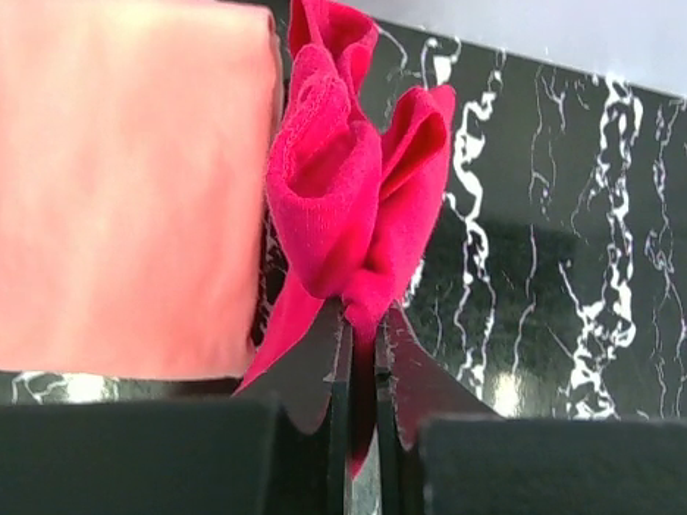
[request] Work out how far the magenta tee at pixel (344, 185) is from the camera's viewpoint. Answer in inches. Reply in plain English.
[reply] The depth of the magenta tee at pixel (344, 185) is 5.0 inches.
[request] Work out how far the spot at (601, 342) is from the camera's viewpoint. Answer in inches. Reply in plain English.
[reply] The depth of the spot at (601, 342) is 17.4 inches.
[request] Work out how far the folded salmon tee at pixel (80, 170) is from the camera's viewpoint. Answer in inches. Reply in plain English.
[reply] The depth of the folded salmon tee at pixel (80, 170) is 11.8 inches.
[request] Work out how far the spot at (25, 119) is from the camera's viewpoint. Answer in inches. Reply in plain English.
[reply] The depth of the spot at (25, 119) is 11.5 inches.
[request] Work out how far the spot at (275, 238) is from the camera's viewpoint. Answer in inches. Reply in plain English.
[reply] The depth of the spot at (275, 238) is 15.0 inches.
